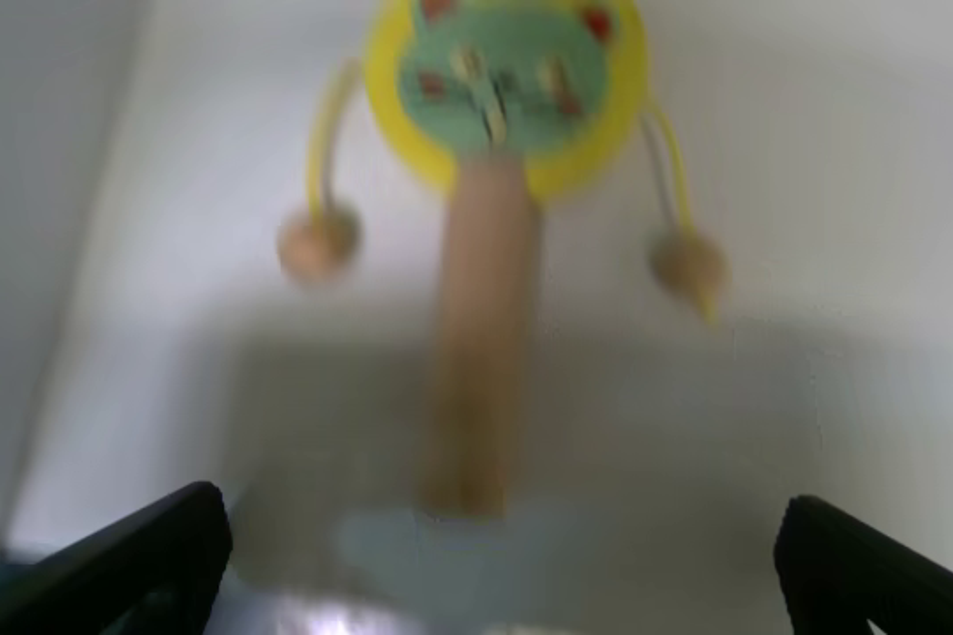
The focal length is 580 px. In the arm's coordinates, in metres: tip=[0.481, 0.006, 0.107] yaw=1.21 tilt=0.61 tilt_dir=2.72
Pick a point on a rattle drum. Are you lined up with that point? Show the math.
Rattle drum: pixel (500, 106)
Going straight down, the gripper lands at: (501, 482)
Error right in the picture ≈ -0.003 m
Error up in the picture ≈ 0.074 m
Picture right, in the arm's axes = (cos(yaw), sin(yaw)) = (cos(1.21), sin(1.21)) = (0.353, 0.936)
Picture up, in the arm's axes = (-sin(yaw), cos(yaw)) = (-0.936, 0.353)
Move = error right × picture right + error up × picture up = -0.003 × (0.353, 0.936) + 0.074 × (-0.936, 0.353) = (-0.070, 0.023) m
Goal = tip + move = (0.481, 0.006) + (-0.070, 0.023) = (0.411, 0.029) m
Distance to move = √((-0.070)² + 0.023²) = 0.074 m
Lined up (within 0.02 m)? 0.074 ≥ 0.02, so no
